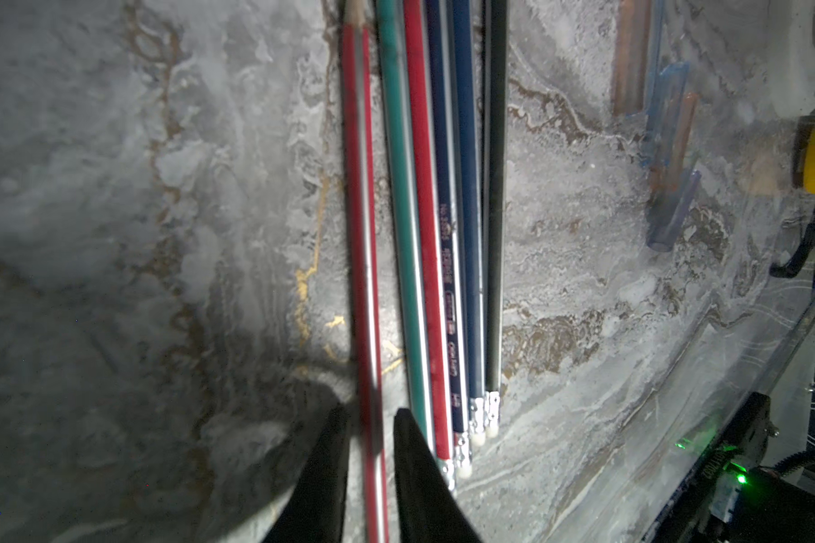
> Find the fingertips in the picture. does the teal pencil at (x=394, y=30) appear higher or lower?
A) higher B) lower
A
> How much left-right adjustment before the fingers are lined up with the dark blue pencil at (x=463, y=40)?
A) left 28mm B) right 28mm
B
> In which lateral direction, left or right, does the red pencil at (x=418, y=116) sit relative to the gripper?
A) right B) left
A
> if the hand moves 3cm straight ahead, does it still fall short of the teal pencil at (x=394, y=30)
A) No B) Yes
B
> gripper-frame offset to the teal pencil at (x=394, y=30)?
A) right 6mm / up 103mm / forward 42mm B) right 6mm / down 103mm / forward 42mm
A
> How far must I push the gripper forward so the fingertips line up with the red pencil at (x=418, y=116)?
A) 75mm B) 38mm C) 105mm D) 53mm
B
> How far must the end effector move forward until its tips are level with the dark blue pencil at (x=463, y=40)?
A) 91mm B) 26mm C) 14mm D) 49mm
D
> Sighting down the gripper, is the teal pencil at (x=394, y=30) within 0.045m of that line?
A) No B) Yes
A
